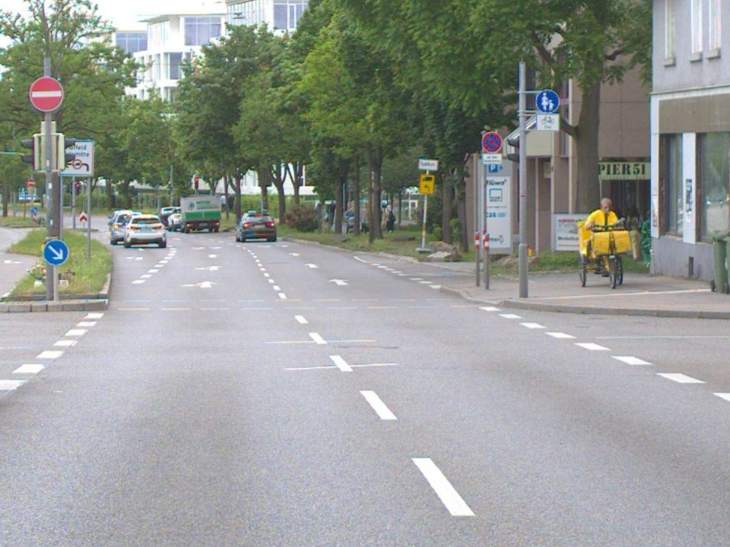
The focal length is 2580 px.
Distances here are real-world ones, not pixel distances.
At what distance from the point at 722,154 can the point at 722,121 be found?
0.87m

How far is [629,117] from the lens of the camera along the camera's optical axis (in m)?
74.7

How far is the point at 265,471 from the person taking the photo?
50.0ft

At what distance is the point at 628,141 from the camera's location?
245ft

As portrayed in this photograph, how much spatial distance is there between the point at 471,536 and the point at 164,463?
11.7 feet

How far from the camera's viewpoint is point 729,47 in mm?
49214

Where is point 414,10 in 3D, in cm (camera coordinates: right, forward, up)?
(118, 6211, 628)

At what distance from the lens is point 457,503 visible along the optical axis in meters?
13.8

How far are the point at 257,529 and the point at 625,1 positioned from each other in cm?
4983

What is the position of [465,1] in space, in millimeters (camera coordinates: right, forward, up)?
(2368, 60736, 6344)

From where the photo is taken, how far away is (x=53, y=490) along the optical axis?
14.2 meters

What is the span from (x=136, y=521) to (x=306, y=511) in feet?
3.22

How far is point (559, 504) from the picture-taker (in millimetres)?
13873

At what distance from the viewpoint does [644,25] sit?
6190 cm

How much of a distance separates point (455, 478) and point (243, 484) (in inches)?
51.3

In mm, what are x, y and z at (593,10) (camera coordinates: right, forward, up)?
(5580, 63389, 6389)

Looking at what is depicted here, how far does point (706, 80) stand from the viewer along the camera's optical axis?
51581 mm
